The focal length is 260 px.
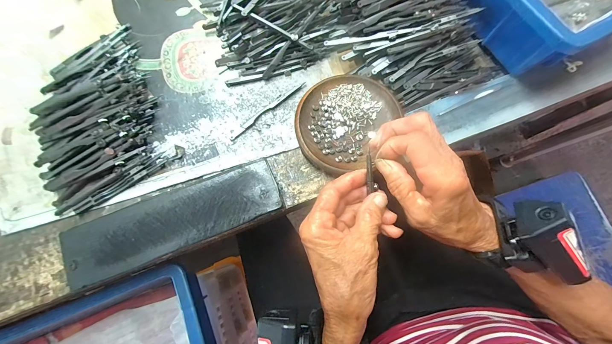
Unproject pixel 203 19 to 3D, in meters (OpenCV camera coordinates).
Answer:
(-0.130, -0.193, 0.334)

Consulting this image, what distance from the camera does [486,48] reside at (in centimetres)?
31.8

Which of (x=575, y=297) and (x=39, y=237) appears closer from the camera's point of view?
(x=575, y=297)

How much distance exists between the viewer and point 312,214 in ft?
0.69

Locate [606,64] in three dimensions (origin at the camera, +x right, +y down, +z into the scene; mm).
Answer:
(357, -128, 313)

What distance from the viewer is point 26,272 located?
0.25 meters

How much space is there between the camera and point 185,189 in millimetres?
271

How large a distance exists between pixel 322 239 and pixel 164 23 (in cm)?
33.4

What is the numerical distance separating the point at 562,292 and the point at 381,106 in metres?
0.23

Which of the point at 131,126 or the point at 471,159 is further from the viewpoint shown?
the point at 471,159

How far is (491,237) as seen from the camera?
219 millimetres

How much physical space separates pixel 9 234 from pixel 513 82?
0.56 meters

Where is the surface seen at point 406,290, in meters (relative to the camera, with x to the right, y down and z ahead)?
(0.140, 0.164, 0.365)

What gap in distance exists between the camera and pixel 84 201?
10.58 inches

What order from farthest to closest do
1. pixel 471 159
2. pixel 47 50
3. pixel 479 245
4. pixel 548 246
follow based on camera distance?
pixel 471 159
pixel 47 50
pixel 479 245
pixel 548 246

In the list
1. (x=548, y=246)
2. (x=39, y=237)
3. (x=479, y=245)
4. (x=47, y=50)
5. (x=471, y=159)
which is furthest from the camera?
(x=471, y=159)

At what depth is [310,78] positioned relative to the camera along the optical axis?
31.3 cm

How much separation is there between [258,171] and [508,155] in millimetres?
854

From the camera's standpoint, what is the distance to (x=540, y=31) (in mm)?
246

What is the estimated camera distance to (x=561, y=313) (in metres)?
0.24

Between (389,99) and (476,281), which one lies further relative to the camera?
(476,281)

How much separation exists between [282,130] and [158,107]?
0.14 meters

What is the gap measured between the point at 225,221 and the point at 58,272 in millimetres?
167
